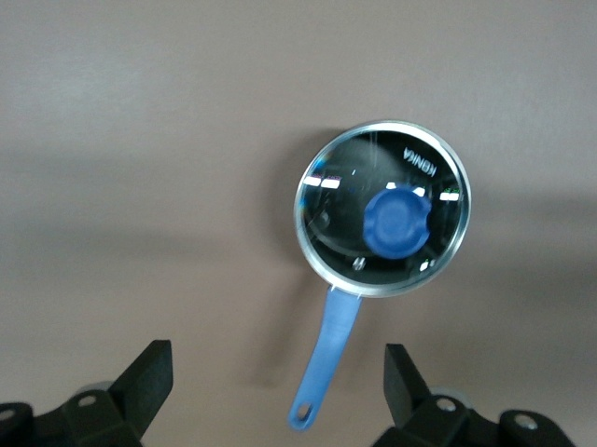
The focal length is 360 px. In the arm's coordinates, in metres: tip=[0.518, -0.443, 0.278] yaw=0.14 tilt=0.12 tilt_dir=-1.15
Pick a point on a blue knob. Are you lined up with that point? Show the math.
Blue knob: at (395, 221)
Going straight down, the gripper lands at: (284, 231)
Offset right in the image ≈ 0.095 m
Offset up in the image ≈ 0.035 m
Image right, in the arm's axes = (cos(yaw), sin(yaw)) = (cos(0.14), sin(0.14)) = (0.990, 0.140)
Image up, in the arm's axes = (-sin(yaw), cos(yaw)) = (-0.140, 0.990)
Move = offset right × image right + offset up × image up = 0.095 × (0.990, 0.140) + 0.035 × (-0.140, 0.990) = (0.089, 0.048) m
Target = tip + move = (0.518, -0.443) + (0.089, 0.048) = (0.607, -0.395) m
Length of the move = √(0.089² + 0.048²) = 0.101 m
Lined up (within 0.02 m)? 0.101 ≥ 0.02, so no
